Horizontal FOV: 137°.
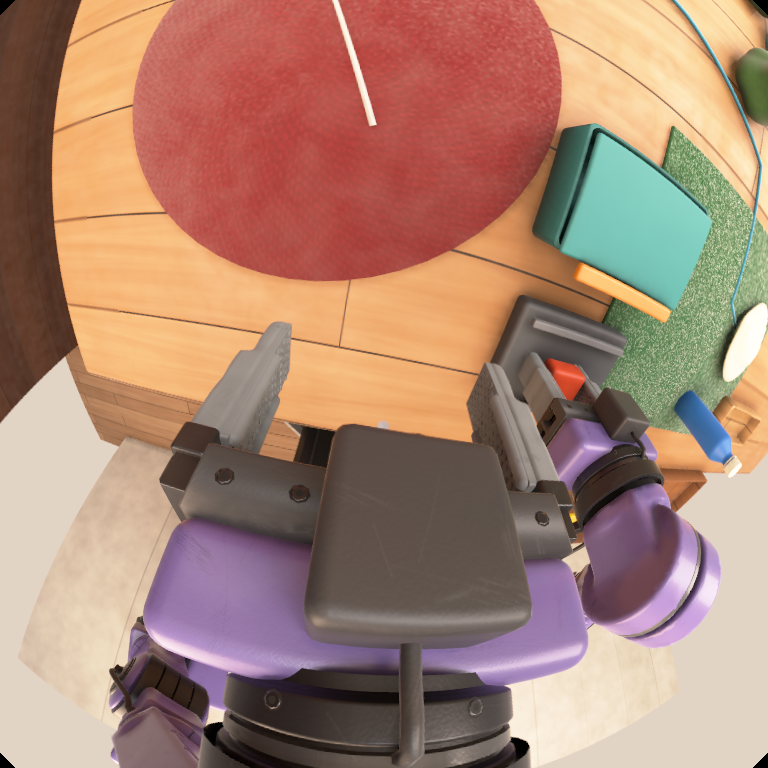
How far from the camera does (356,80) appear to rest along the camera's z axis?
0.549 ft

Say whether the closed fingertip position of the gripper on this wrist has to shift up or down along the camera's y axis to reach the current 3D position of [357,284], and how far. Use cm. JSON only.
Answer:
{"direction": "up", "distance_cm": 8.1}

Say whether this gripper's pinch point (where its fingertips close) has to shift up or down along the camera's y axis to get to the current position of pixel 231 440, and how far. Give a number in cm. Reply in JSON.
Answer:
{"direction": "down", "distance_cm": 2.6}

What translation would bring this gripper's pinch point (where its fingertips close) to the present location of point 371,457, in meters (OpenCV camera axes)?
(-0.003, 0.021, -0.107)

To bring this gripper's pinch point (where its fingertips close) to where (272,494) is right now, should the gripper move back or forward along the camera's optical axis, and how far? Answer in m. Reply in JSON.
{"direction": "back", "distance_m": 0.094}

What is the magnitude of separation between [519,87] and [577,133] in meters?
0.06

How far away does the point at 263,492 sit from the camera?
0.209ft

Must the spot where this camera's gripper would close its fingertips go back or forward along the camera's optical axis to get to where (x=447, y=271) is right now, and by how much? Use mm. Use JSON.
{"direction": "forward", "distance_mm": 112}

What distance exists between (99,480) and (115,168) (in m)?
1.95

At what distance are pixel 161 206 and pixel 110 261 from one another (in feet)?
0.35

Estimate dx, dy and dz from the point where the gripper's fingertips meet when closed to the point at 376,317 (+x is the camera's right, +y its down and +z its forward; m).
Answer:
(-0.008, -0.054, 0.142)

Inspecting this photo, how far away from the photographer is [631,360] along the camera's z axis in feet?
1.01

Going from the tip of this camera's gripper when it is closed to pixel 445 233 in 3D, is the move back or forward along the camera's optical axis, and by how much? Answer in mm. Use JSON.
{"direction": "forward", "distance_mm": 86}

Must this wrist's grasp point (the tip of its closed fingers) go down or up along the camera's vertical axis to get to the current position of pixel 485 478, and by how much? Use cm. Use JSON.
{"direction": "down", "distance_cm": 2.5}

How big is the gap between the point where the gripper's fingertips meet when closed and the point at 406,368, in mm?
177

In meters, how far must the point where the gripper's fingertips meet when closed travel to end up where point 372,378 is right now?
0.18

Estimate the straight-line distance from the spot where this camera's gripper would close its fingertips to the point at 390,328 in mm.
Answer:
155

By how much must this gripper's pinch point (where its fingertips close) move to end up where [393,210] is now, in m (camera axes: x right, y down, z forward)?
(0.007, -0.132, 0.076)

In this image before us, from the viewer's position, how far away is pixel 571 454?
17.9 centimetres

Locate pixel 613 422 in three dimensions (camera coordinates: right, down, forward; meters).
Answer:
(0.156, 0.026, 0.179)
